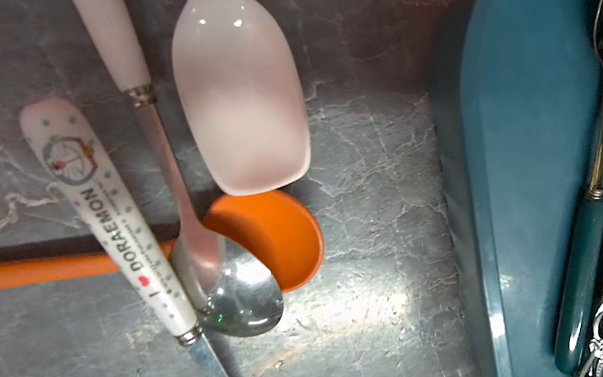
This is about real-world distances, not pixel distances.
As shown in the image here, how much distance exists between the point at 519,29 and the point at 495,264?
9.9 centimetres

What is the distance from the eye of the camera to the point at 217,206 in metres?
0.17

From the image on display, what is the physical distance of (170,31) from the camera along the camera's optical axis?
0.16 metres

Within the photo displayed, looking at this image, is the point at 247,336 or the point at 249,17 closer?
the point at 249,17

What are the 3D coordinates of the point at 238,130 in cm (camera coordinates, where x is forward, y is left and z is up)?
(15.6, 1.9, 1.8)

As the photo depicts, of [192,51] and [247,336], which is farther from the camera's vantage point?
[247,336]

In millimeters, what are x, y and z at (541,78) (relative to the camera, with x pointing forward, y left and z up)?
(166, -101, 44)

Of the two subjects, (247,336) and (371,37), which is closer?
(371,37)

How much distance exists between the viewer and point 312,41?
16.3 cm

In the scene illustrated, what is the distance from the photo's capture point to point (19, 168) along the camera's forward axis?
17.1 cm

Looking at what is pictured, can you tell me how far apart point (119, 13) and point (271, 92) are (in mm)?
48

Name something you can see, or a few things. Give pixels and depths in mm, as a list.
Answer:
- orange spoon (267, 237): 168 mm
- Doraemon-handled spoon (112, 216): 153 mm
- pale pink spoon (234, 96): 155 mm
- teal storage box (474, 150): 106 mm

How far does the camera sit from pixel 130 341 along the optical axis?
0.615 feet

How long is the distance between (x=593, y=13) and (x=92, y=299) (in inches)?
8.75

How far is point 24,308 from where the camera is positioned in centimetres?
18.2

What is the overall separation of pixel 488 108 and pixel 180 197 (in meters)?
0.12

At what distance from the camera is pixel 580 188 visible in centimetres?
17.8

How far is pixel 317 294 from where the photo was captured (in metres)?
0.19
